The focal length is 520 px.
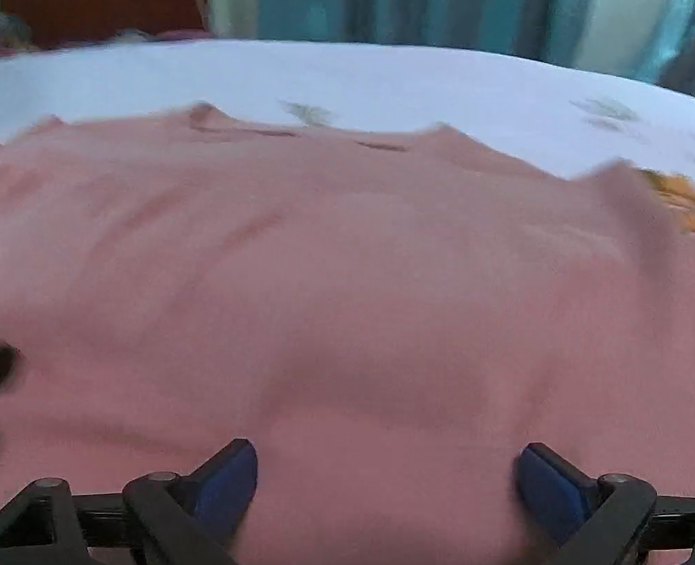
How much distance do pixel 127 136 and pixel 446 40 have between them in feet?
3.478

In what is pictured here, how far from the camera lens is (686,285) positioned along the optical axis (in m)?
0.210

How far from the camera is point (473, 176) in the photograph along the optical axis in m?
0.275

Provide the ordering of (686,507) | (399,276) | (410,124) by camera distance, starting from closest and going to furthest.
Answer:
(686,507) < (399,276) < (410,124)

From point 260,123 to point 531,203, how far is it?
187 mm

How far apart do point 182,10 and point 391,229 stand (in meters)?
1.435

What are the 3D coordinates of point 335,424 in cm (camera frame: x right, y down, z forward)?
(-0.4, 4.4, 15.9)

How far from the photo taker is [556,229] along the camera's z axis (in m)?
0.240

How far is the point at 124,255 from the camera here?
0.220 metres

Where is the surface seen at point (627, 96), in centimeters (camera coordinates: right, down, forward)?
(24.0, -16.9, 38.5)

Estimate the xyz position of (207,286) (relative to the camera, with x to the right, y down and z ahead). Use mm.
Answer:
(-54, 1, 196)

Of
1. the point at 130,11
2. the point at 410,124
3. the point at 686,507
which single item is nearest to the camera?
the point at 686,507

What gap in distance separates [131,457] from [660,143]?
38.4 cm

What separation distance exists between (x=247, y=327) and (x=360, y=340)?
40mm

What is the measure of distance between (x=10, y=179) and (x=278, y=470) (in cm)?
28.4

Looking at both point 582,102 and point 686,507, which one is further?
point 582,102

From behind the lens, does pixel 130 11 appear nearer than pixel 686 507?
No

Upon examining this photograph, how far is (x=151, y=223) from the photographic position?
9.46 inches

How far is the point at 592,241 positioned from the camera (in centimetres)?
23.4

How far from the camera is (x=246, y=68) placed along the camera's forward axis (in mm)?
429

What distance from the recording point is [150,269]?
0.208m

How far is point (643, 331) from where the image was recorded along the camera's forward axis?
0.188 meters

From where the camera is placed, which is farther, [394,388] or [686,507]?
[394,388]
